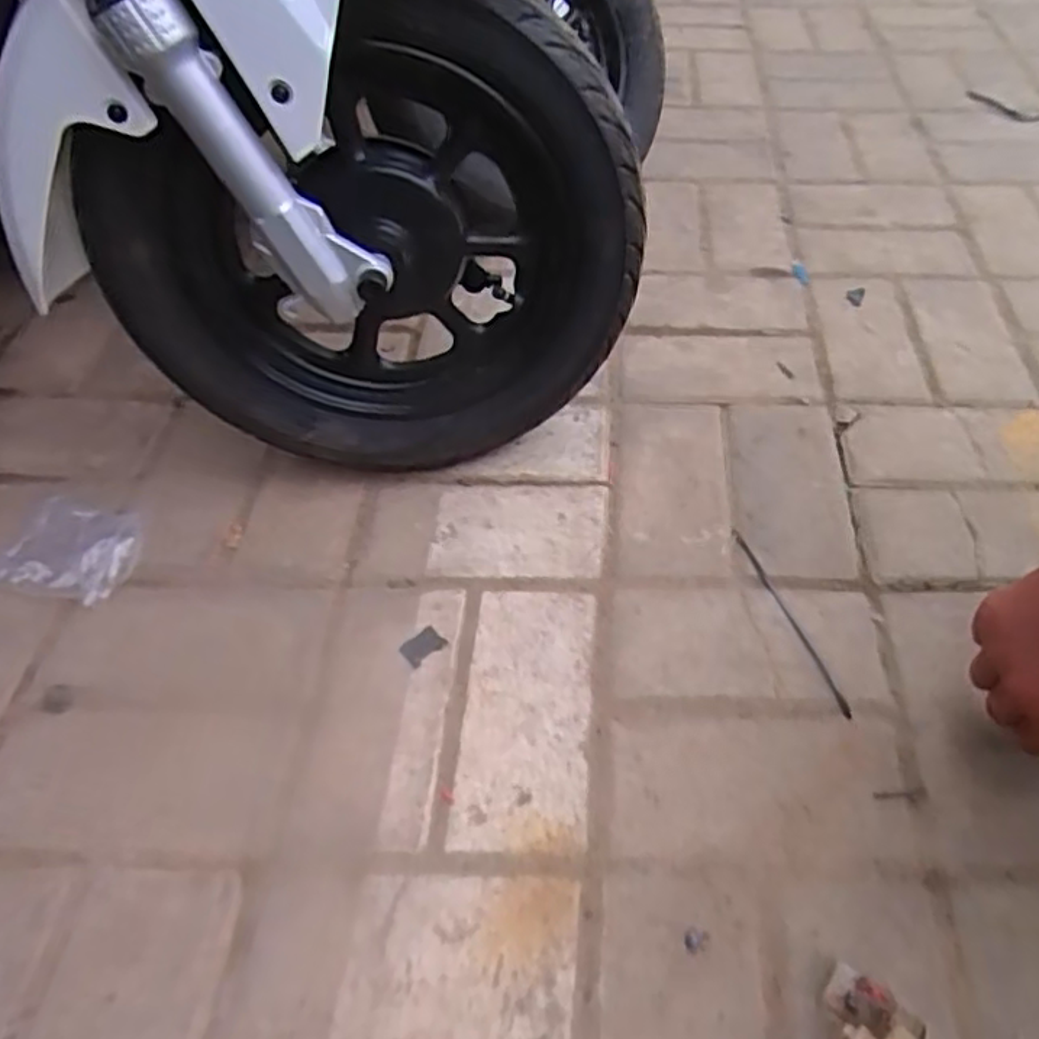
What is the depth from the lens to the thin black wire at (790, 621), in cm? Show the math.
Edges: (734, 530), (852, 718)
True size parallel to the image plane ≈ 16.3 cm
Size in pixels = √((852 − 734)² + (718 − 530)²) = 222 px
Focal length ≈ 830 px
Distance = focal length × true size ÷ size in pixels = 830 × 16.3 ÷ 222 = 60.9 cm
